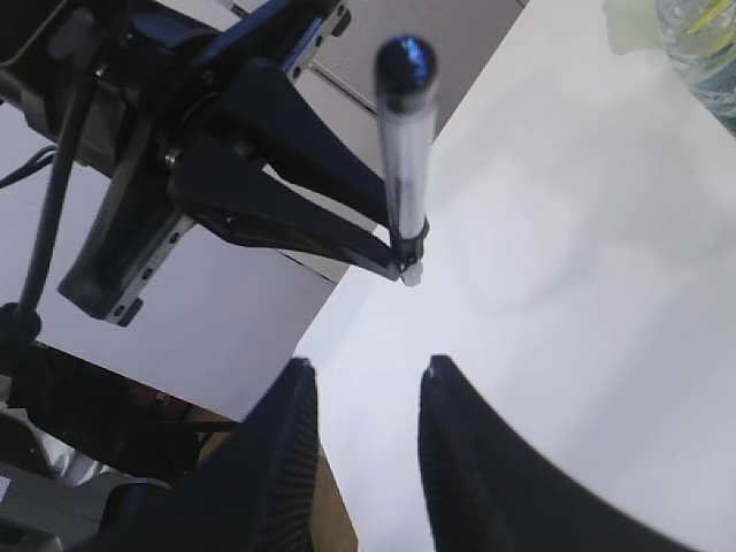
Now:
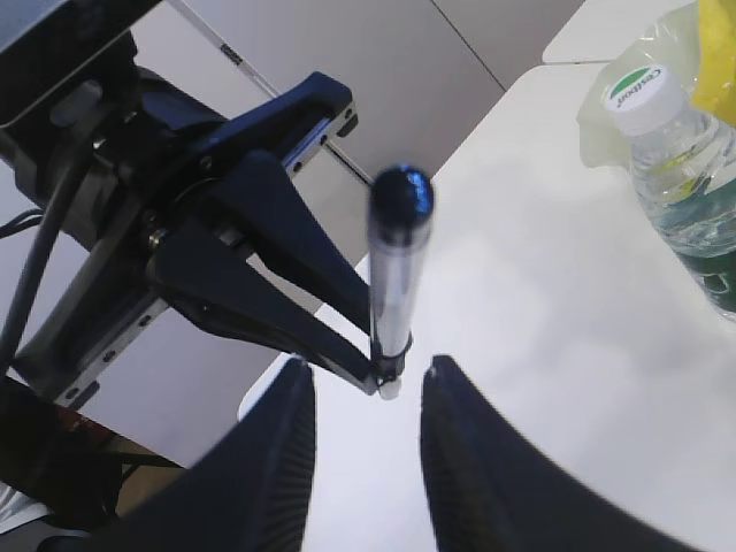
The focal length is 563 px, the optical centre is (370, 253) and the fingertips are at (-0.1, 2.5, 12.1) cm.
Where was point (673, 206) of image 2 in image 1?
[712, 63]
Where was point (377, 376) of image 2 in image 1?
[399, 261]
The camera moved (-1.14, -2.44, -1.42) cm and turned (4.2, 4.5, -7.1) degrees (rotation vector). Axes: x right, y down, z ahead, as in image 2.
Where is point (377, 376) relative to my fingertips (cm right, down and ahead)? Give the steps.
In image 1: (399, 261)
Lens distortion: small
With the camera's turn undone = (399, 261) rotated by (-4.2, -4.5, 7.1) degrees = (351, 303)
Disparity in y = 303 − 376 = -73 px
Pixels from centre = 303 − 253 = 50 px
Depth = (focal length × move down − pixels from centre × move ahead) / disparity = (563 × (-2.44) − 50 × (-1.42)) / (-73) = (-1373.72 − (-71)) / (-73) = -1302.72 / (-73) = 17.8 cm
Right of the camera = (x − centre x) × depth / focal length = (377 − 370) × 17.8 / 563 = 0.2 cm
Down from the camera = (y − centre y) × depth / focal length = (376 − 253) × 17.8 / 563 = 3.9 cm
Offset = (right, down, depth) − fingertips = (0.2, 3.9, 17.8) − (-0.1, 2.5, 12.1) = (0.3, 1.4, 5.7) cm
Between the fingers? no
